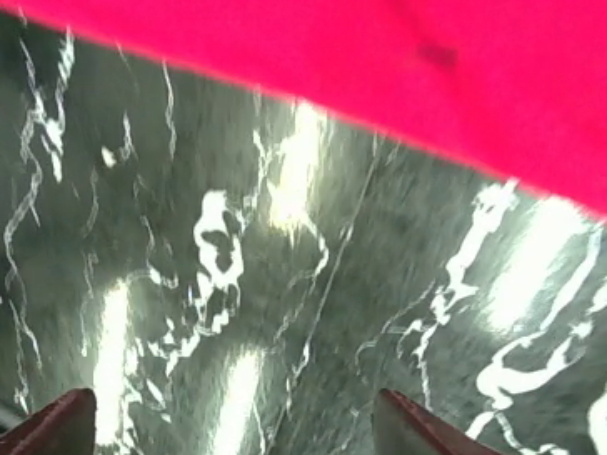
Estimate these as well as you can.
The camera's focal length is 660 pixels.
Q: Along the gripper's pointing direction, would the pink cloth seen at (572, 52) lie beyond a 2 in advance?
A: Yes.
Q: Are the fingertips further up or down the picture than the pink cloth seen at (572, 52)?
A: Down.
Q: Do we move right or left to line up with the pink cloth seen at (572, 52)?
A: Right.
